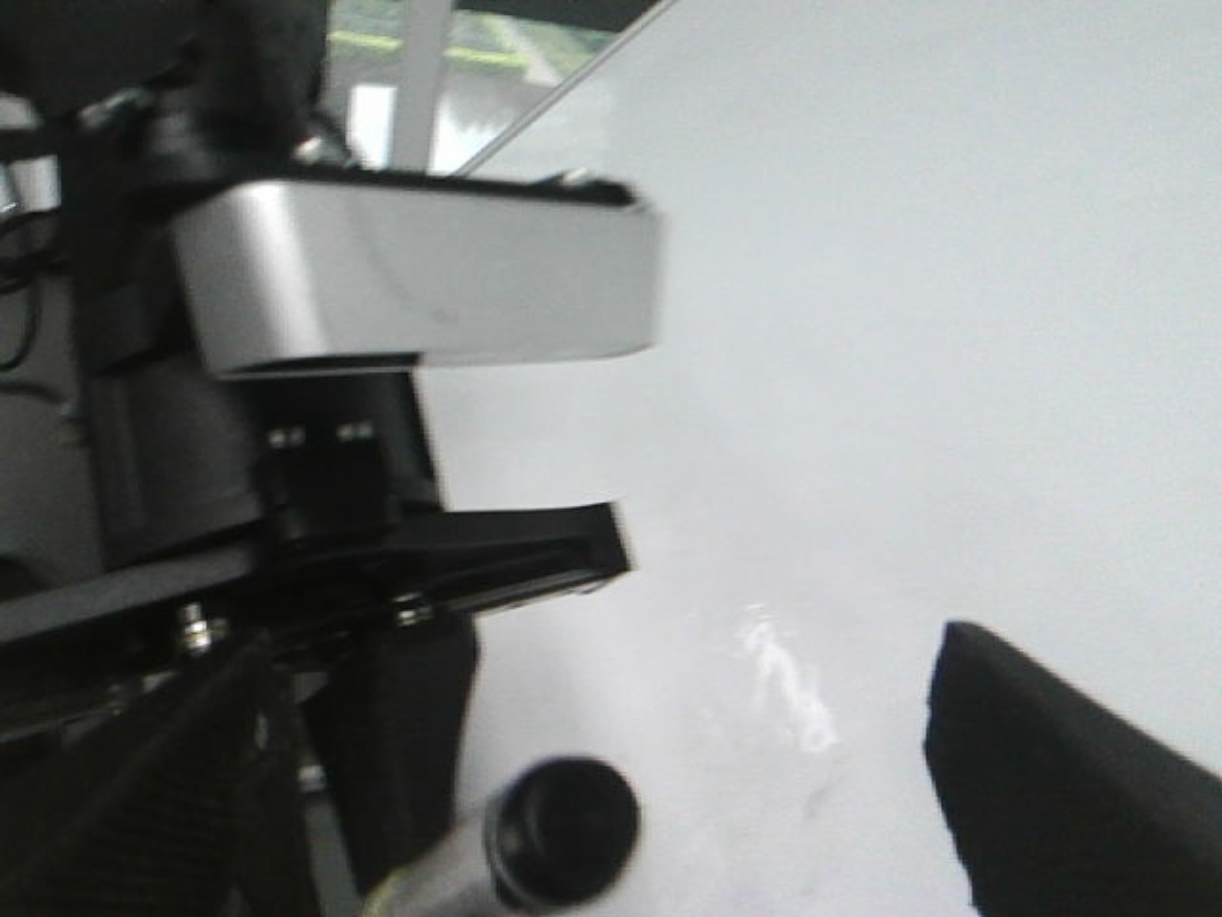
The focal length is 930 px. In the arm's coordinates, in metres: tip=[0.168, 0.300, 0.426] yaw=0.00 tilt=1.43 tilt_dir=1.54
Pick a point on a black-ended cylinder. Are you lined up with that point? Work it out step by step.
Black-ended cylinder: pixel (558, 831)
Going straight down, the gripper lands at: (610, 739)
Gap right in the picture: about -0.005 m
Gap up in the picture: about -0.012 m
Picture right, in the arm's axes = (cos(yaw), sin(yaw)) = (cos(0.00), sin(0.00)) = (1.000, 0.000)
Picture up, in the arm's axes = (-sin(yaw), cos(yaw)) = (0.000, 1.000)
Move = gap right * picture right + gap up * picture up = -0.005 * (1.000, 0.000) + (-0.012) * (0.000, 1.000) = (-0.005, -0.012) m
Goal = tip + move = (0.168, 0.300) + (-0.005, -0.012) = (0.163, 0.288) m
Distance to move = sqrt((-0.005)^2 + (-0.012)^2) = 0.013 m
Lined up (within 0.02 m)? 0.013 < 0.02, so yes
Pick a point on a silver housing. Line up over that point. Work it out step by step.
Silver housing: pixel (422, 268)
Going straight down, the gripper lands at: (610, 739)
Gap right in the picture: about -0.035 m
Gap up in the picture: about 0.033 m
Picture right, in the arm's axes = (cos(yaw), sin(yaw)) = (cos(0.00), sin(0.00)) = (1.000, 0.000)
Picture up, in the arm's axes = (-sin(yaw), cos(yaw)) = (0.000, 1.000)
Move = gap right * picture right + gap up * picture up = -0.035 * (1.000, 0.000) + 0.033 * (0.000, 1.000) = (-0.035, 0.033) m
Goal = tip + move = (0.168, 0.300) + (-0.035, 0.033) = (0.133, 0.333) m
Distance to move = sqrt((-0.035)^2 + 0.033^2) = 0.048 m
Lined up before the move (within 0.02 m)? 0.048 >= 0.02, so no
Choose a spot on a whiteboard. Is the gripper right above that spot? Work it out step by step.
Whiteboard: pixel (917, 287)
Going straight down, the gripper lands at: (610, 739)
Gap right in the picture: about 0.154 m
Gap up in the picture: about 0.328 m
Picture right, in the arm's axes = (cos(yaw), sin(yaw)) = (cos(0.00), sin(0.00)) = (1.000, 0.000)
Picture up, in the arm's axes = (-sin(yaw), cos(yaw)) = (0.000, 1.000)
Move = gap right * picture right + gap up * picture up = 0.154 * (1.000, 0.000) + 0.328 * (0.000, 1.000) = (0.154, 0.328) m
Goal = tip + move = (0.168, 0.300) + (0.154, 0.328) = (0.322, 0.628) m
Distance to move = sqrt(0.154^2 + 0.328^2) = 0.362 m
Lined up (within 0.02 m)? 0.362 >= 0.02, so no
